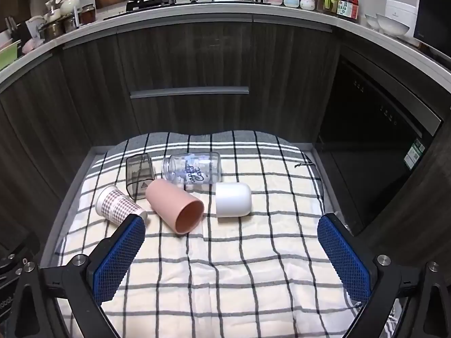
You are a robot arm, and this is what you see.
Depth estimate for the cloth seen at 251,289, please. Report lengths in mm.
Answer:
293 millimetres
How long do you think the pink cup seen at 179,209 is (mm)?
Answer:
120 millimetres
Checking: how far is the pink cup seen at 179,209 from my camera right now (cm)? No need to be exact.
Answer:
33 centimetres
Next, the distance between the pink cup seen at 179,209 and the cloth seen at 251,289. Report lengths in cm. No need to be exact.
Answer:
18 centimetres
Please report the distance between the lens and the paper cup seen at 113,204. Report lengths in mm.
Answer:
338 millimetres
